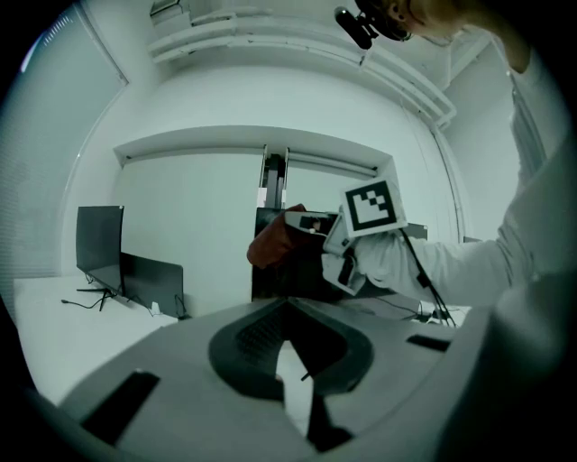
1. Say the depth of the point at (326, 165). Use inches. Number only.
35.1
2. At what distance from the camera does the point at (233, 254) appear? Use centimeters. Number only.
70.1
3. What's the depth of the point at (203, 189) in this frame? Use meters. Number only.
0.723
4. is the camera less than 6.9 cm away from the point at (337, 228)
No
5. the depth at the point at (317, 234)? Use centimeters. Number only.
20.9
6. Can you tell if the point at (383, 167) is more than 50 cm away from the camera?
Yes
